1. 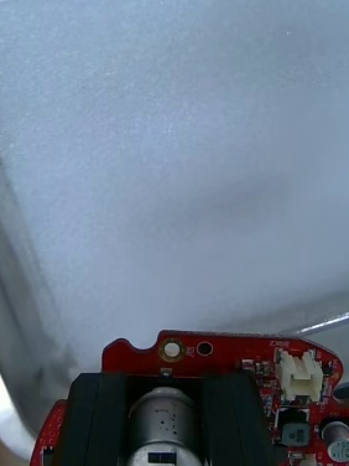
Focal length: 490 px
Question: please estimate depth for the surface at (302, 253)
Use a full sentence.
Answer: The surface at (302, 253) lies at roughly 19.3cm from the camera.

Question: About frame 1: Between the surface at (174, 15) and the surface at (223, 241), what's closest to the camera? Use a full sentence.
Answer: Of the surface at (174, 15) and the surface at (223, 241), the camera is closer to the surface at (174, 15).

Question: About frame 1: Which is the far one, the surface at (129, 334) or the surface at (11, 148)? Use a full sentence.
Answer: Of the surface at (129, 334) and the surface at (11, 148), the more distant from the viewpoint is the surface at (129, 334).

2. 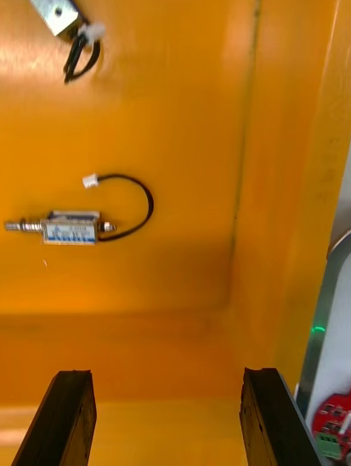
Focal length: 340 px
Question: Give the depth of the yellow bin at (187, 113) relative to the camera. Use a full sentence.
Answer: From the viewpoint of this photo, the yellow bin at (187, 113) is 17.2cm away.

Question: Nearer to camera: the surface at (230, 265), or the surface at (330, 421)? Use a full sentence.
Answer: Of the surface at (230, 265) and the surface at (330, 421), the camera is closer to the surface at (230, 265).

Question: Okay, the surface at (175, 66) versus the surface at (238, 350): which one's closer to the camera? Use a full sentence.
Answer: Of the surface at (175, 66) and the surface at (238, 350), the camera is closer to the surface at (175, 66).

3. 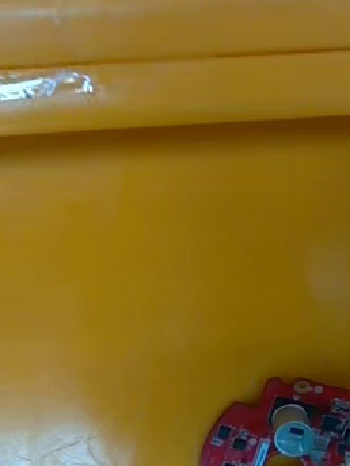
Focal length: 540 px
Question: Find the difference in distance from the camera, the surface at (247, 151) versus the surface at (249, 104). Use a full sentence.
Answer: Seen from the camera, the surface at (247, 151) lies further off than the surface at (249, 104) by about 6.8cm.

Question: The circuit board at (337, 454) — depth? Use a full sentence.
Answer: In camera coordinates, the circuit board at (337, 454) has a depth of 22.4cm.

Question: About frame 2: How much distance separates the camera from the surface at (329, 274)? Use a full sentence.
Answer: Measured from the camera, the surface at (329, 274) is 19.0cm away.

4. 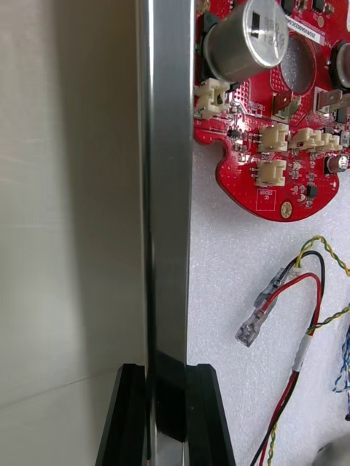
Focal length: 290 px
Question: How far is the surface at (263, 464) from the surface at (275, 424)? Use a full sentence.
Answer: Measured point to point, the surface at (263, 464) and the surface at (275, 424) are 4.2cm apart.

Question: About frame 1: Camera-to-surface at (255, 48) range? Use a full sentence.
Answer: From the lens, the surface at (255, 48) is about 15.1cm away.

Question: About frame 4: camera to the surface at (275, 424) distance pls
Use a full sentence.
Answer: The camera's distance to the surface at (275, 424) comes out to 25.0cm.

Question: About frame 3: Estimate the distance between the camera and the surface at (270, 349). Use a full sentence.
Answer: The surface at (270, 349) is at a depth of 22.1cm.

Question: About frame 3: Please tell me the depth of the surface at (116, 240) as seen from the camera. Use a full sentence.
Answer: From where the picture was taken, the surface at (116, 240) is about 20.3cm away.

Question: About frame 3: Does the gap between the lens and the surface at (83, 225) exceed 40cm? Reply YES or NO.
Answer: NO

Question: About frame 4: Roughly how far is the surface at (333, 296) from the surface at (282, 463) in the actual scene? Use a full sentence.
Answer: In the real scene, the surface at (333, 296) and the surface at (282, 463) are separated by 17.6cm, point to point.

